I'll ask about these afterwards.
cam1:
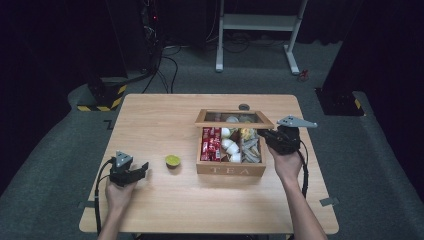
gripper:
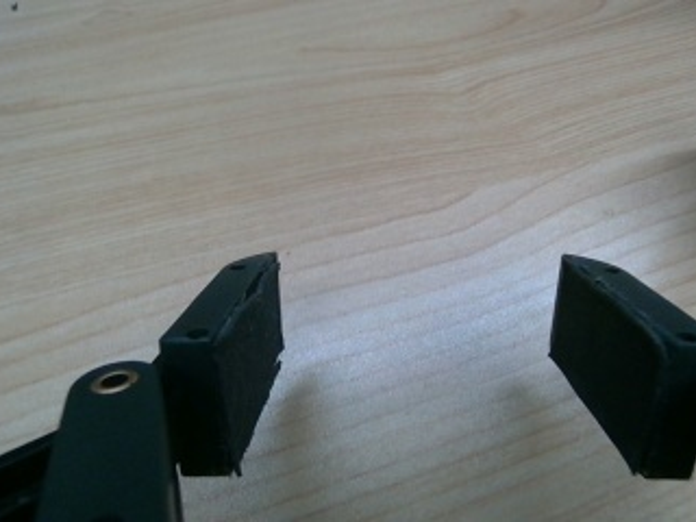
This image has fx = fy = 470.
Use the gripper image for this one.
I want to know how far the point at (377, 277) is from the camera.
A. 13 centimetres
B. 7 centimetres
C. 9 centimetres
A. 13 centimetres

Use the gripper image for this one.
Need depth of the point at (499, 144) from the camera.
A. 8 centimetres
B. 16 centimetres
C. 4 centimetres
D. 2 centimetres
B. 16 centimetres

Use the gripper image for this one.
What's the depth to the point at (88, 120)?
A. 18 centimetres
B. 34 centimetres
A. 18 centimetres

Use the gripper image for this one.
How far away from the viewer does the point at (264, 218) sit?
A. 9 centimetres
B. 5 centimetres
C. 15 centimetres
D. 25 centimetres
C. 15 centimetres

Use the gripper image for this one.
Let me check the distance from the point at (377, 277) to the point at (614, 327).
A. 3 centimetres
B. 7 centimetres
B. 7 centimetres

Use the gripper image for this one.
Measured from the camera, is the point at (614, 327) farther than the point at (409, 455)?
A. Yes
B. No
B. No

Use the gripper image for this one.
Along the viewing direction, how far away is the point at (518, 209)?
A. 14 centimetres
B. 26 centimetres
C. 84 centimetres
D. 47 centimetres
A. 14 centimetres

